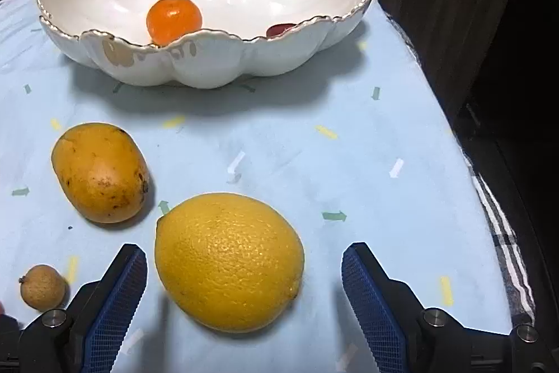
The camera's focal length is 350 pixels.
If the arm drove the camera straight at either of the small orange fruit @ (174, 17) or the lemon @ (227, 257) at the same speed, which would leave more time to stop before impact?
The small orange fruit.
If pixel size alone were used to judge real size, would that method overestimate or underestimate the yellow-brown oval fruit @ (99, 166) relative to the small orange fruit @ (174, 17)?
Overestimate.
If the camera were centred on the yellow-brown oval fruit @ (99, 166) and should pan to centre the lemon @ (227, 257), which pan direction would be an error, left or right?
Left.
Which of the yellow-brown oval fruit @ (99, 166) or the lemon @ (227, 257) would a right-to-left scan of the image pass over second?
The yellow-brown oval fruit.
